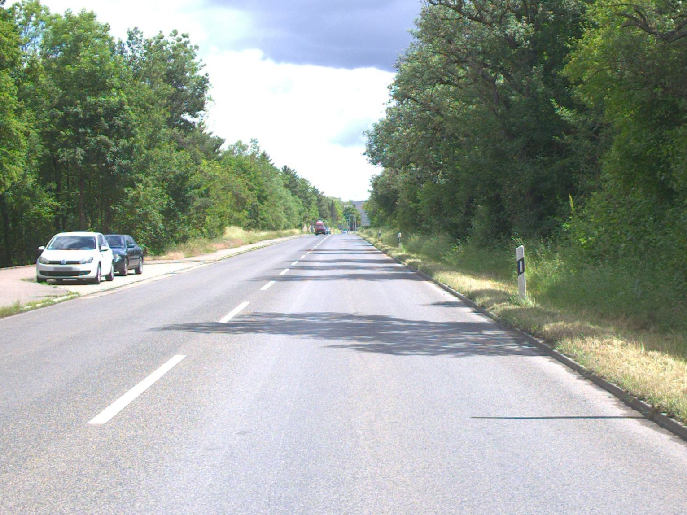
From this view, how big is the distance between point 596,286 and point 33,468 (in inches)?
801

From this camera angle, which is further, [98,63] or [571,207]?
[98,63]

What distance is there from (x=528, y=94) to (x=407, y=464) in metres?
34.0

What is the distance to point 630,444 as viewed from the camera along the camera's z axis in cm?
1070

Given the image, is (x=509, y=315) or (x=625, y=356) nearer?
(x=625, y=356)

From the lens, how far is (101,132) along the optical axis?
74.3 m

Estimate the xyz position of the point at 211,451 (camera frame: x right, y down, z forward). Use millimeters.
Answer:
(-875, 1274, 10178)

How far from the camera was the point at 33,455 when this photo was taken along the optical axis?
1005 cm

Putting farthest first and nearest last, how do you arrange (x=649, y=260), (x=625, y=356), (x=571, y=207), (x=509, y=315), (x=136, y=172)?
(x=136, y=172) → (x=571, y=207) → (x=649, y=260) → (x=509, y=315) → (x=625, y=356)

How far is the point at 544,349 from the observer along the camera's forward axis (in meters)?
18.9

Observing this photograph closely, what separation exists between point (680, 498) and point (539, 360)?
338 inches

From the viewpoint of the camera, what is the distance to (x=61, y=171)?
7817 cm

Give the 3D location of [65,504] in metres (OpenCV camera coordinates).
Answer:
(-1.49, 1.32, 8.30)

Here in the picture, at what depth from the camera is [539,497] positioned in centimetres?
865

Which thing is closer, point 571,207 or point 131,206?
point 571,207

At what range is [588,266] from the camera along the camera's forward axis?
34.9 metres

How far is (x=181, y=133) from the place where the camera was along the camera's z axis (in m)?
76.9

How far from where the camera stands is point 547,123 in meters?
41.8

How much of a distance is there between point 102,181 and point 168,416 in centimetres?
6769

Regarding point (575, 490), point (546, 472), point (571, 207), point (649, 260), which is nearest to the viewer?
point (575, 490)

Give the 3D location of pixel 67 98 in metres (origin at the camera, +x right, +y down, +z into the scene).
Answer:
(-13.72, -7.90, 76.73)

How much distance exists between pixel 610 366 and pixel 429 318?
396 inches

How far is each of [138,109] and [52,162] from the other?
22.3 feet
